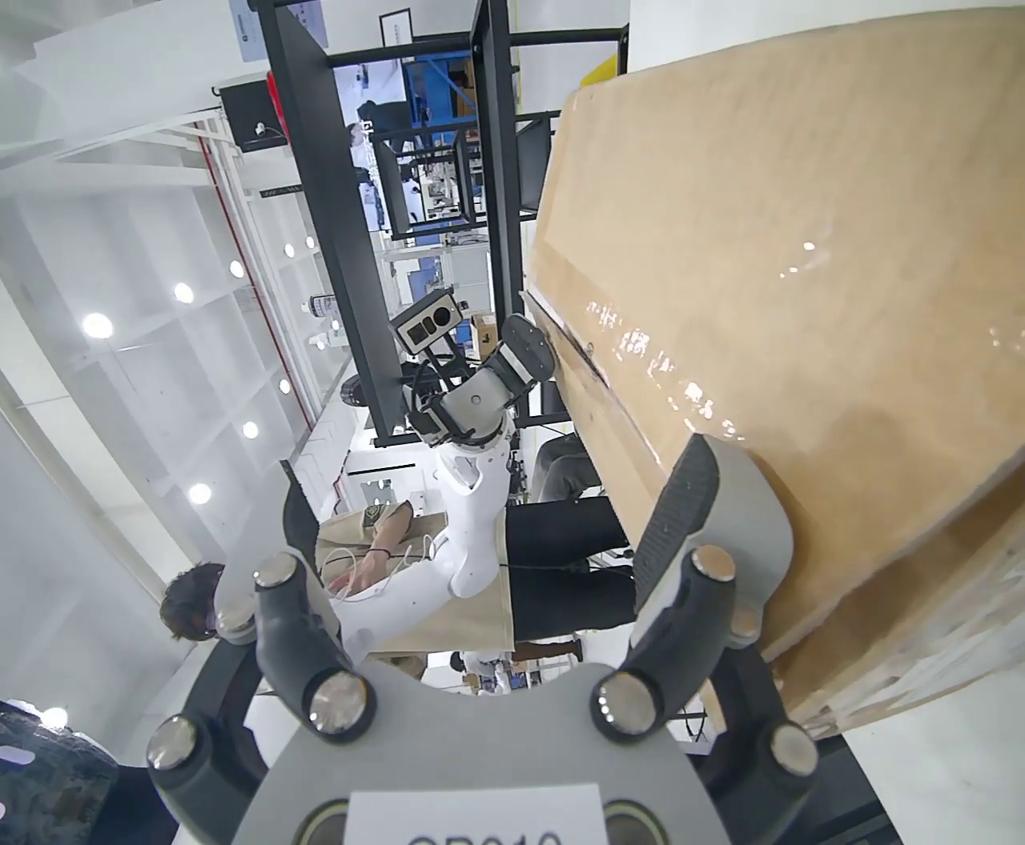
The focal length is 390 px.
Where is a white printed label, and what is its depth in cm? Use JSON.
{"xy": [546, 814], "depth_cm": 4.6}
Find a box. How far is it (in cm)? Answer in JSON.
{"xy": [802, 280], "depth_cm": 8.5}
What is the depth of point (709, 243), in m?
0.108
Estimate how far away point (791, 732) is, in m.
0.062
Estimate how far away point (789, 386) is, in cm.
8.9
